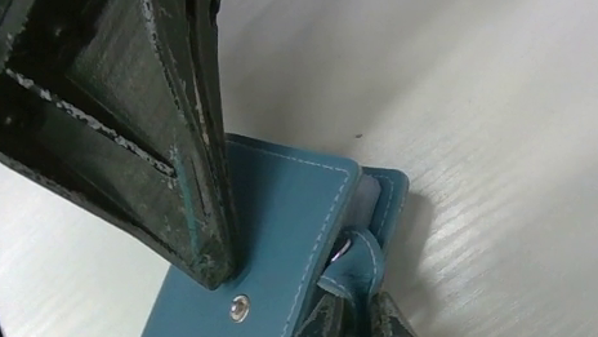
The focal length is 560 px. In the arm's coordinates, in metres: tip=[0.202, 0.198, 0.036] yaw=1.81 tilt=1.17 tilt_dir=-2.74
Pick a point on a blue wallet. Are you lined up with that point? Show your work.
Blue wallet: at (317, 204)
Spot straight below the gripper: (356, 302)
Error right in the image ≈ -0.011 m
Error up in the image ≈ 0.028 m
Image right, in the arm's axes = (cos(yaw), sin(yaw)) = (cos(1.81), sin(1.81)) = (-0.237, 0.972)
Image up, in the arm's axes = (-sin(yaw), cos(yaw)) = (-0.972, -0.237)
Move = error right × image right + error up × image up = -0.011 × (-0.237, 0.972) + 0.028 × (-0.972, -0.237) = (-0.025, -0.017) m
Goal = tip + move = (0.202, 0.198) + (-0.025, -0.017) = (0.177, 0.181) m
Length of the move = √((-0.025)² + (-0.017)²) = 0.030 m
Lined up (within 0.02 m)? 0.030 ≥ 0.02, so no
